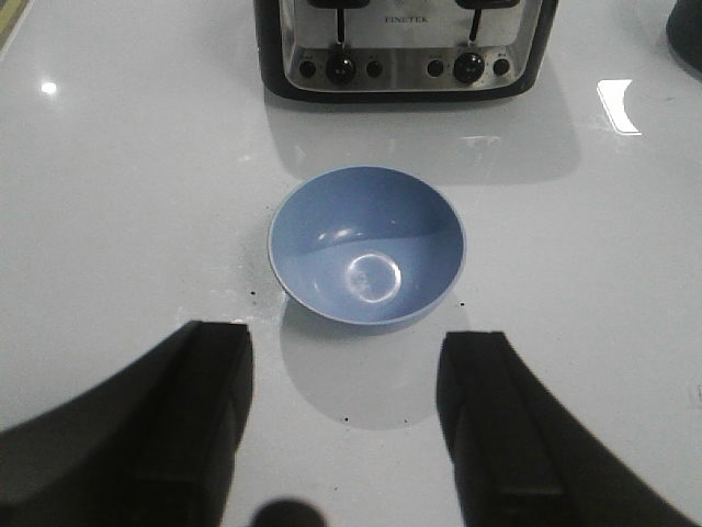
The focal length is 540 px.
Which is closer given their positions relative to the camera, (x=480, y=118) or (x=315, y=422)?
(x=315, y=422)

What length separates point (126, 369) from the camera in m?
0.092

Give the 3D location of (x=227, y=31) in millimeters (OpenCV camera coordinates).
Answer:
(-139, -232, 605)

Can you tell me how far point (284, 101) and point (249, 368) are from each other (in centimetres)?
45.6

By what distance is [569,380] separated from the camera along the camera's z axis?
36.5 centimetres

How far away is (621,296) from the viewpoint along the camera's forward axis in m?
0.402

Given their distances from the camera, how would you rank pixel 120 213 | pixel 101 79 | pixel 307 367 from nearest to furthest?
pixel 307 367, pixel 120 213, pixel 101 79

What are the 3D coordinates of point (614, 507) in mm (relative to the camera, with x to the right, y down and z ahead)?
(33, 34, 69)

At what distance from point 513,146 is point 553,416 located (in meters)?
0.442

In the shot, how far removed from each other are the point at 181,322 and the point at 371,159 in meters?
0.217

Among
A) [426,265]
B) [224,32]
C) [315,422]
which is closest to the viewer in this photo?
[315,422]

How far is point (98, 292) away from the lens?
0.405m

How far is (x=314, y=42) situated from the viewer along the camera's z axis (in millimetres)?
472

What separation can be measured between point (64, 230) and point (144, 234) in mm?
65

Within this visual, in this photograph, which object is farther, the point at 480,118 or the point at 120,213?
the point at 480,118

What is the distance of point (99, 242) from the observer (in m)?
0.432

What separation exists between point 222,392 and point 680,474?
345mm

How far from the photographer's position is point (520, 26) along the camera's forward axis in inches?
18.24

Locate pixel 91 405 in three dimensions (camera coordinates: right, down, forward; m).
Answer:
(-0.039, 0.025, 0.081)

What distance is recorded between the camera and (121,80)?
55.3 centimetres

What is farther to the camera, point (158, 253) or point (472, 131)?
point (472, 131)

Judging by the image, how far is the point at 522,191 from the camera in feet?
1.527

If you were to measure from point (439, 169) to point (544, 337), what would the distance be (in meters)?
0.175
